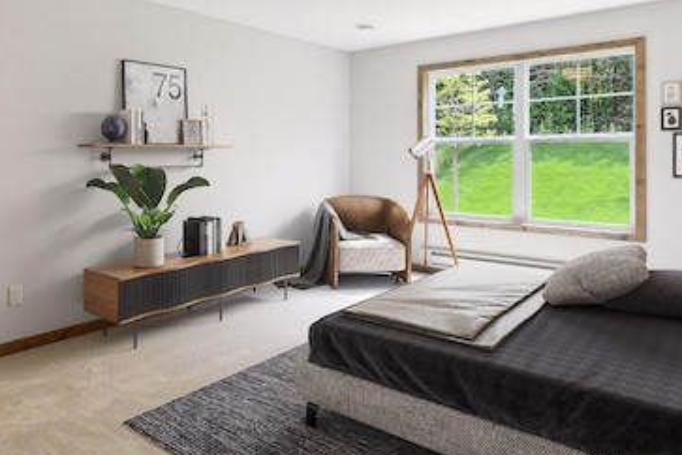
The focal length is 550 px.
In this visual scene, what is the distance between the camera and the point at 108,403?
9.32ft

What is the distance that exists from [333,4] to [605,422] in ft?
11.3

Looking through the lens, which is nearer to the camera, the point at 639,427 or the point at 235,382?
the point at 639,427

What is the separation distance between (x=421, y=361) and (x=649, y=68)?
12.0ft

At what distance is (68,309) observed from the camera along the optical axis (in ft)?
12.2

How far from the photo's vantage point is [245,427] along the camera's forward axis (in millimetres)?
2673

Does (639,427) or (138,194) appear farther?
(138,194)

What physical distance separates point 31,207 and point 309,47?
3385mm

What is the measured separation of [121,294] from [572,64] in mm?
4323

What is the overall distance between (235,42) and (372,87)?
1.92m

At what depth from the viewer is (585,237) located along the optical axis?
520 cm

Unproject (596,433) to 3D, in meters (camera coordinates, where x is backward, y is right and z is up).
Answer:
(-2.04, 0.81, -0.65)

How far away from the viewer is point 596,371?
2.23 meters

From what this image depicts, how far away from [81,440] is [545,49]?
4.77 meters

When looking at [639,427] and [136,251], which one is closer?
[639,427]

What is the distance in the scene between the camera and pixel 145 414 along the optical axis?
108 inches

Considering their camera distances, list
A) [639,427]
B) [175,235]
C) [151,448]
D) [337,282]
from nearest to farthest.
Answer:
[639,427], [151,448], [175,235], [337,282]

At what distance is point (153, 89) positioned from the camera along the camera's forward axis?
13.3 feet

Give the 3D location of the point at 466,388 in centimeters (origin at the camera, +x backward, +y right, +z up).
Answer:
(-228, 46, -59)

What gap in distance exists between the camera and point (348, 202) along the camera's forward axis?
5.93 m

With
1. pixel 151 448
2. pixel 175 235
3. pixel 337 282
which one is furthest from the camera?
pixel 337 282

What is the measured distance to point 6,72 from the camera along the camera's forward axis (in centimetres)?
318

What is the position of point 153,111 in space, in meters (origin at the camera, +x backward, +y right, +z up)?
(-4.08, -1.47, 0.90)
